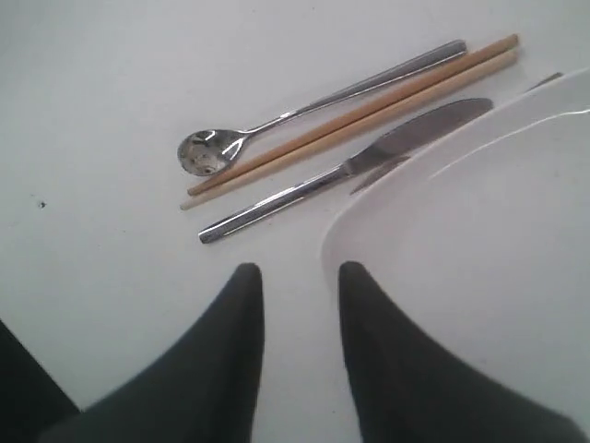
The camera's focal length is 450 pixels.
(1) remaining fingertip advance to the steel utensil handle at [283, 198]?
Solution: About 7.5 inches along the axis.
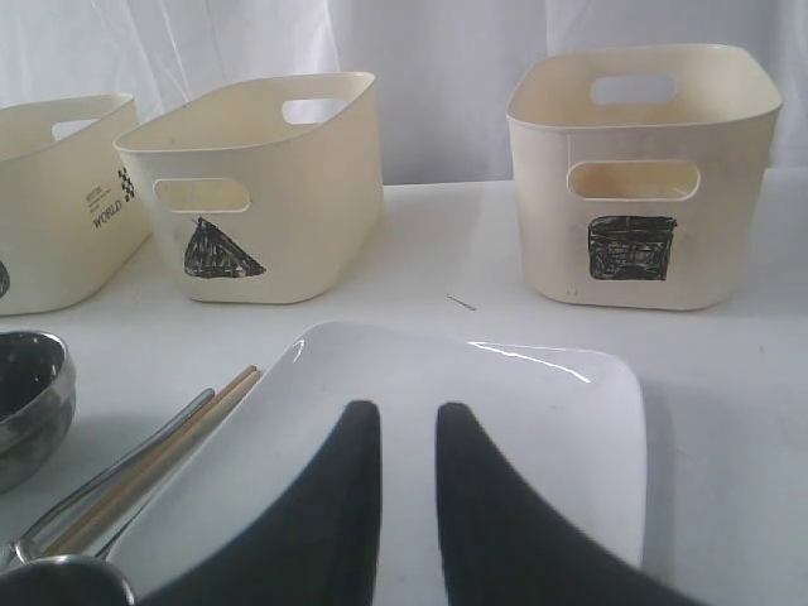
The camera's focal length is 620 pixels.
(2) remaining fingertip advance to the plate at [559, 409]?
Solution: About 9.6 inches along the axis.
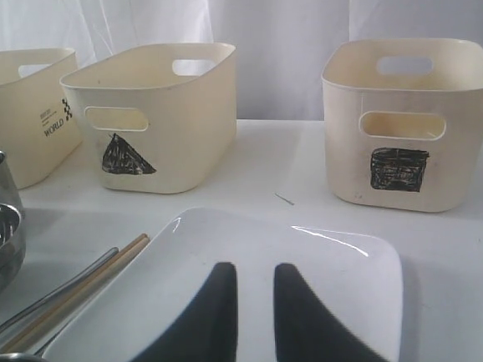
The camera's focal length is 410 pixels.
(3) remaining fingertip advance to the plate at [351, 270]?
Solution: About 9.7 inches along the axis.
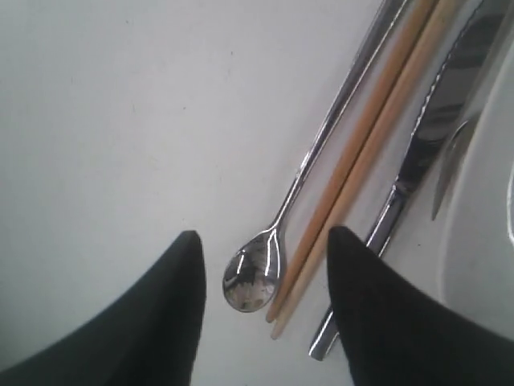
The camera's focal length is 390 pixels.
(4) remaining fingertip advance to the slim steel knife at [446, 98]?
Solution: About 3.1 inches along the axis.
